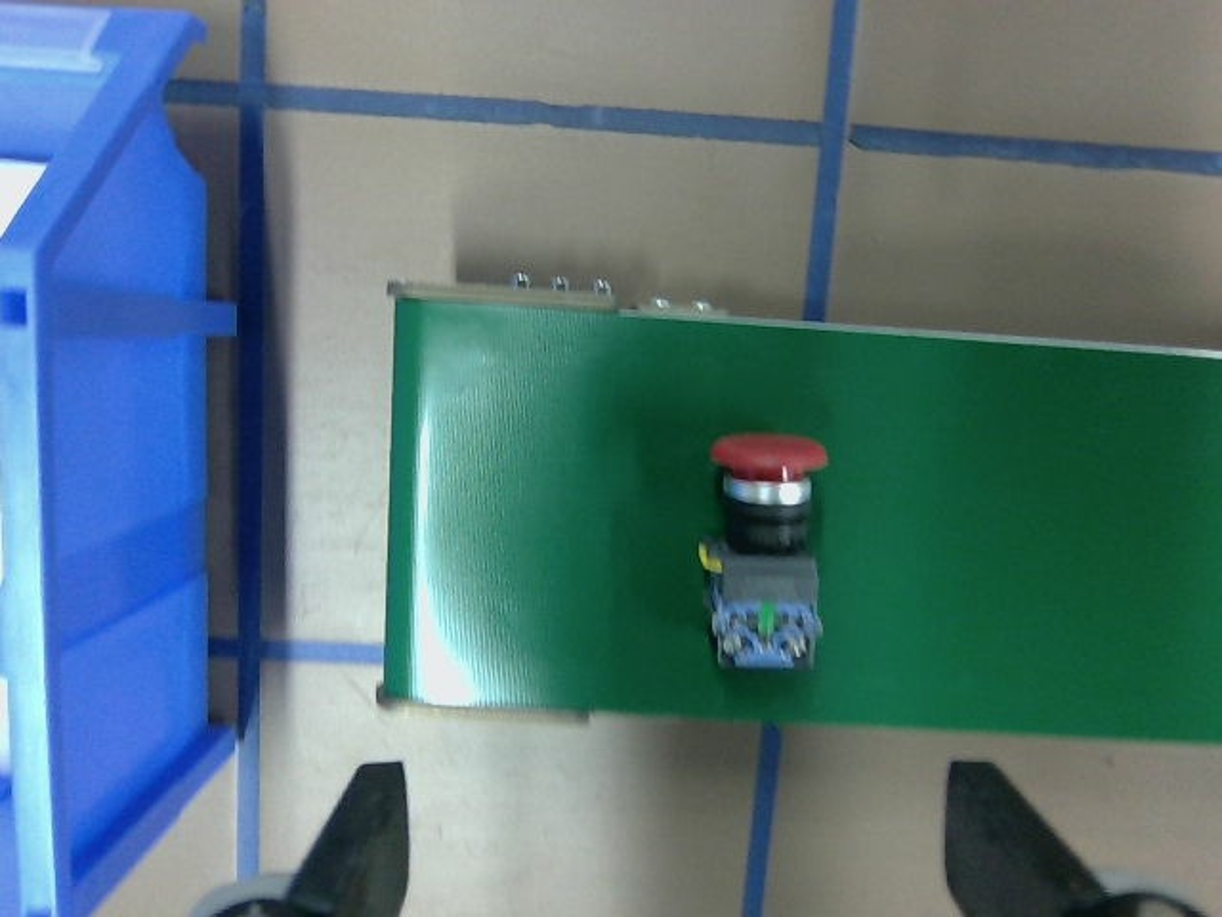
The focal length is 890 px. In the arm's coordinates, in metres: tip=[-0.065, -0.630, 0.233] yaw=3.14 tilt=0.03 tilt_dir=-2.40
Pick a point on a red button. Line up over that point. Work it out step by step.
Red button: pixel (753, 457)
Spot straight below the gripper: (643, 578)
Offset right in the image: about 0.038 m
Offset up in the image: about 0.044 m
Image right, in the arm's axes = (cos(yaw), sin(yaw)) = (cos(3.14), sin(3.14)) = (-1.000, 0.002)
Image up, in the arm's axes = (-sin(yaw), cos(yaw)) = (-0.002, -1.000)
Move = offset right * image right + offset up * image up = 0.038 * (-1.000, 0.002) + 0.044 * (-0.002, -1.000) = (-0.038, -0.044) m
New position = tip + move = (-0.065, -0.630) + (-0.038, -0.044) = (-0.103, -0.674) m
Distance to move = sqrt((-0.038)^2 + (-0.044)^2) = 0.058 m
Lined up already (within 0.02 m)? 0.058 >= 0.02, so no
